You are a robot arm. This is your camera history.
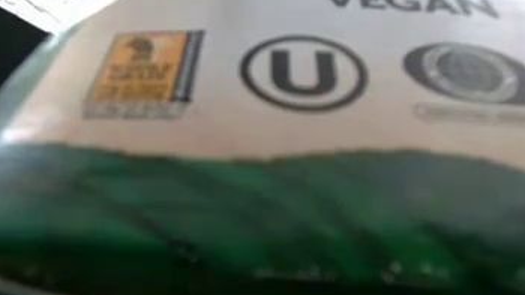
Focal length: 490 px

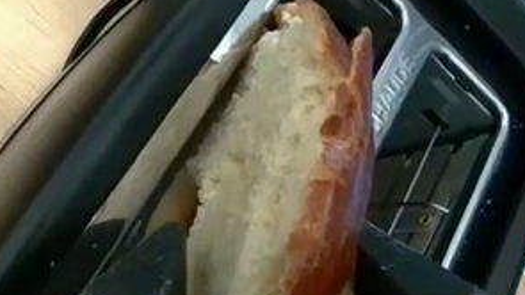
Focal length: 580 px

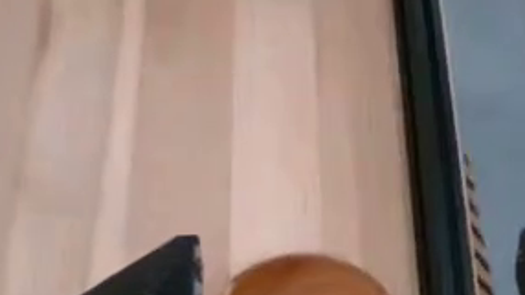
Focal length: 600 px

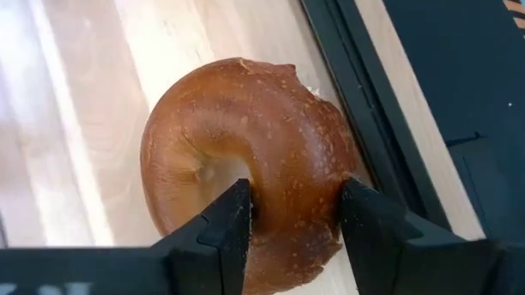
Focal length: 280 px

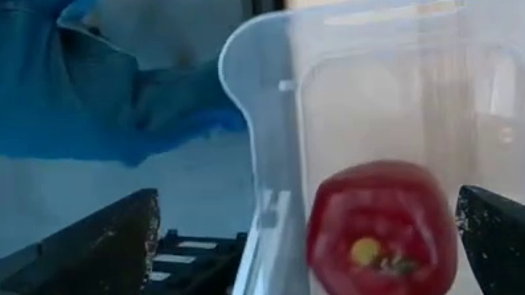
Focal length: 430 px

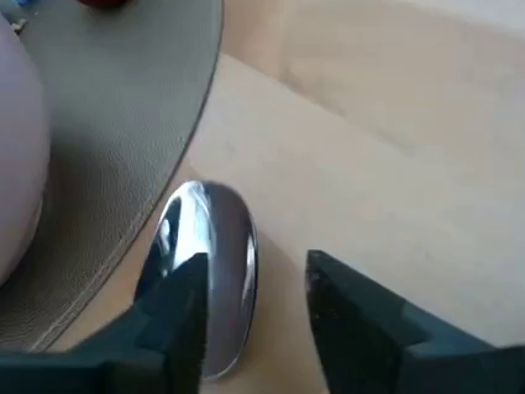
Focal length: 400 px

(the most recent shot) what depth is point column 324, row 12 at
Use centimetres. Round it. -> 16 centimeters
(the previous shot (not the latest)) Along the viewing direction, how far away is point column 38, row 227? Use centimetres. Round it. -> 166 centimeters
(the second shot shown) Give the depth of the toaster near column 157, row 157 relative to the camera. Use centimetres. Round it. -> 12 centimeters
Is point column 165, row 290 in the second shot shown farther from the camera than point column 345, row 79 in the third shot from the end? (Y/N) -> N
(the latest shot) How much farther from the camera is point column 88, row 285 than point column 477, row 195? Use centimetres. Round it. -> 4 centimeters
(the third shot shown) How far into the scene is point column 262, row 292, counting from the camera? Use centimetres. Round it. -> 26 centimeters
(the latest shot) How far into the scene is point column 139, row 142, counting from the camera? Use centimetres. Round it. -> 17 centimeters
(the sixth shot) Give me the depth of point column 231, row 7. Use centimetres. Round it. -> 19 centimeters
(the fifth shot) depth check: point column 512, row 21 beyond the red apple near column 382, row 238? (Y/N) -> Y
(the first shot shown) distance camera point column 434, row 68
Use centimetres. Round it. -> 6 centimeters
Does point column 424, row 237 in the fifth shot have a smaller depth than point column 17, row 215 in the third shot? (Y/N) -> Y
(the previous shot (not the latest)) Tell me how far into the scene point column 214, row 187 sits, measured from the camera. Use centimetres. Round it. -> 111 centimeters
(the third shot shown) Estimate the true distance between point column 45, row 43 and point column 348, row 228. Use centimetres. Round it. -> 18 centimeters
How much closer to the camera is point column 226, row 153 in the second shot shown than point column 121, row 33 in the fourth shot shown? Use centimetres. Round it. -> 7 centimeters
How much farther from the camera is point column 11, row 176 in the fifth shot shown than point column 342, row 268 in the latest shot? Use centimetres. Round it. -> 156 centimeters
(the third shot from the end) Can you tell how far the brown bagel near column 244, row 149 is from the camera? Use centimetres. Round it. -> 10 centimeters
